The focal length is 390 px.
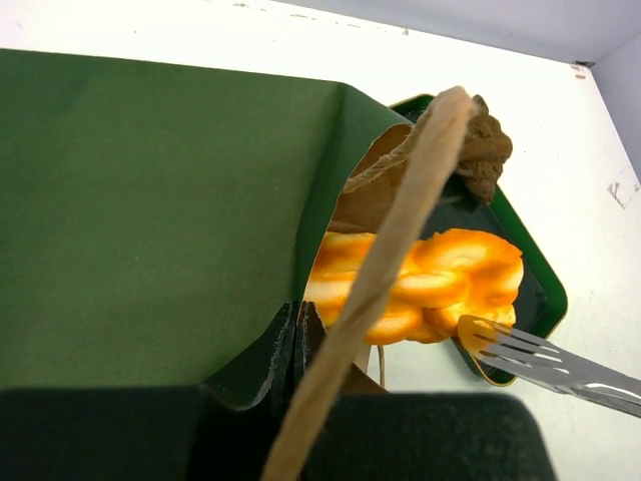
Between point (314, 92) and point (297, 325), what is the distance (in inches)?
4.48

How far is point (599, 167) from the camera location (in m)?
0.639

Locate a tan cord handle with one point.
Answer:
(401,220)

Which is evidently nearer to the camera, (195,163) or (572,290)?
(195,163)

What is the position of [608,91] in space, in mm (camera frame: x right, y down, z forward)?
(550, -297, 754)

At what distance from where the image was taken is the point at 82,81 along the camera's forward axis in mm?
207

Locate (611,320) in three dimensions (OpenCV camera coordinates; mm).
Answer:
(388, 104, 527)

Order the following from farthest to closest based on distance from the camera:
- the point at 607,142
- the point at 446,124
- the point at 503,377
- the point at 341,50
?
1. the point at 607,142
2. the point at 341,50
3. the point at 503,377
4. the point at 446,124

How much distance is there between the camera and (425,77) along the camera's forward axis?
1.707 feet

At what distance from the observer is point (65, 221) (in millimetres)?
191

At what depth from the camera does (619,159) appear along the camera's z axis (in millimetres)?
676

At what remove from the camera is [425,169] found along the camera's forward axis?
0.107 m

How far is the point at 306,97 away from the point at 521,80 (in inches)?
22.77

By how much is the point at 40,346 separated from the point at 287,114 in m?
0.161

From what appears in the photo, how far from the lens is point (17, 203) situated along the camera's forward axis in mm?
194

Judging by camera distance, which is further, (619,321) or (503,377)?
(619,321)

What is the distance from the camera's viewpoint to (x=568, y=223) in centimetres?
55.4

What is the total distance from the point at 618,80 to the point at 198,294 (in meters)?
0.904
